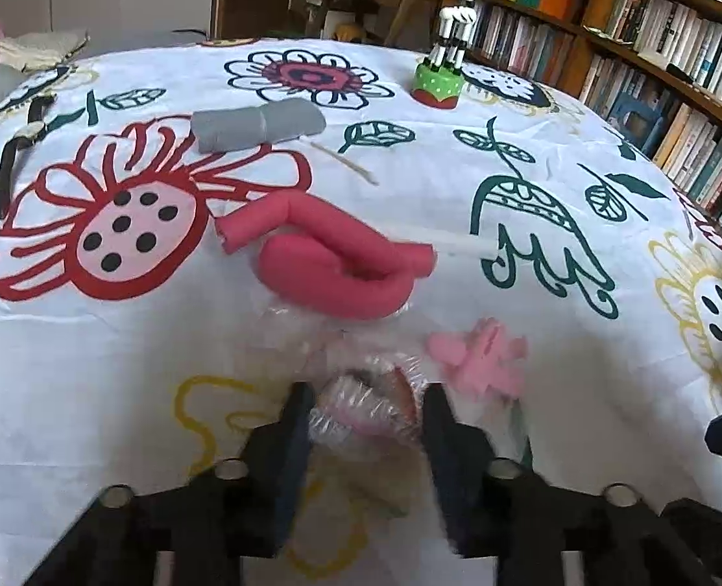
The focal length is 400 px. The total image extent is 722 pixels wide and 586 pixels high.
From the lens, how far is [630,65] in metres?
0.79

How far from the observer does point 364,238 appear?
15.5 cm

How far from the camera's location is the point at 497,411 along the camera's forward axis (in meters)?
0.14

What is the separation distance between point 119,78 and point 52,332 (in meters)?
0.29

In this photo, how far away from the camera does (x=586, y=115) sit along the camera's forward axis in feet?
1.47

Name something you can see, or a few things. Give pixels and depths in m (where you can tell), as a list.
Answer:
- red foam roller (336, 264): 0.154 m
- crinkly clear plastic bag (361, 403)
- flowered bedspread (44, 417): 0.105 m

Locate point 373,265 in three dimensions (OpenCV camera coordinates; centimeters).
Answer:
(0.5, -1.0, 15.3)

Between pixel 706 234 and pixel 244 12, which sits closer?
pixel 706 234

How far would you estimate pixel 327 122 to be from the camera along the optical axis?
264mm

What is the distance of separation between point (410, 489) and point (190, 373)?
85mm

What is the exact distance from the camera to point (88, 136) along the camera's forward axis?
0.21m

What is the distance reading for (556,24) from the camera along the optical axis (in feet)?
3.01

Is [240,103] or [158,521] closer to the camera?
[158,521]

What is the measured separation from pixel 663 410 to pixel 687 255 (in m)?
0.19

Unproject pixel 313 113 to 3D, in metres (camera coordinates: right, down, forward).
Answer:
(-0.030, -0.113, 0.234)

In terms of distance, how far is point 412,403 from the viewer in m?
0.13

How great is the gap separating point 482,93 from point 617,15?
3.008ft

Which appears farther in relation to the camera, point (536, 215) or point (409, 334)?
point (536, 215)
